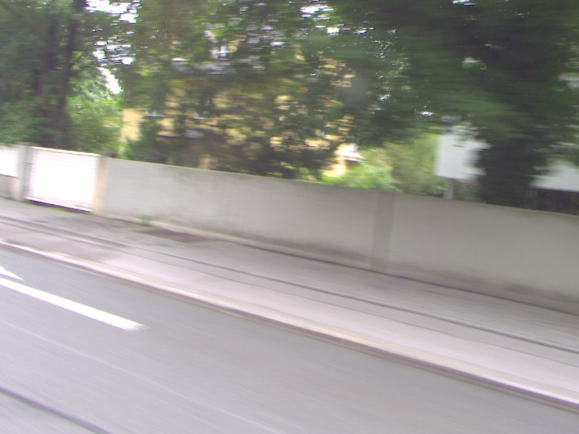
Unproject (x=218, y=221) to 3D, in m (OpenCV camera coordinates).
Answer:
(-1.52, 0.10, 12.54)

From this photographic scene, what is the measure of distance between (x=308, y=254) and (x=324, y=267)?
3.15 ft

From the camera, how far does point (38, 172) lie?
53.9 ft

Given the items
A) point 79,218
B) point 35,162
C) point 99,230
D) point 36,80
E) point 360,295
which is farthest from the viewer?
point 36,80

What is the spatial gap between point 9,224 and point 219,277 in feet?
18.6

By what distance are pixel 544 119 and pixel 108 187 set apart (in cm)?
1029

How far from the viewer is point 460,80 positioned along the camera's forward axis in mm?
8066

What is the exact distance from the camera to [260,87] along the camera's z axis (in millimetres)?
15212

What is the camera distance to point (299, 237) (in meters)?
11.4

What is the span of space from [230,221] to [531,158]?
20.3ft

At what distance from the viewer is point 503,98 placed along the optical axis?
351 inches

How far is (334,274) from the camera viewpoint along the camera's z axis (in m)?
9.66

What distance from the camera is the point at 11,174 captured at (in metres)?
17.0

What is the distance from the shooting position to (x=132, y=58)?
14069 millimetres

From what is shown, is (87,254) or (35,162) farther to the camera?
(35,162)

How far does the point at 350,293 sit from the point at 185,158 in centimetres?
729

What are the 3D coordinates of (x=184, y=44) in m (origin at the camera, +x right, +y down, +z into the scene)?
(-2.66, -4.21, 14.55)

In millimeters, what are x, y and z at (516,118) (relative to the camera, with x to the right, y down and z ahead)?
(3541, -1476, 8728)

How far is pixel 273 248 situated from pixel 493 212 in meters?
4.45

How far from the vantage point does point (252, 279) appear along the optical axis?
8843mm

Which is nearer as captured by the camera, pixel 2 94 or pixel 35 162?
pixel 35 162

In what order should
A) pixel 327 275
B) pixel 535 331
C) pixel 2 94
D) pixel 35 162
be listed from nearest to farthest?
pixel 535 331, pixel 327 275, pixel 35 162, pixel 2 94

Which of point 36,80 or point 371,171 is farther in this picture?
point 371,171
